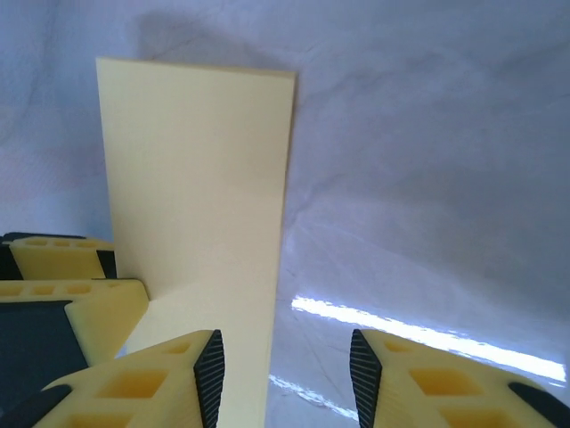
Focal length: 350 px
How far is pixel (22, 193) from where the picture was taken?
28.0 cm
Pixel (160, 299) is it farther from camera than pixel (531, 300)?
yes
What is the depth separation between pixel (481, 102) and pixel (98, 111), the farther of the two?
9.9 cm
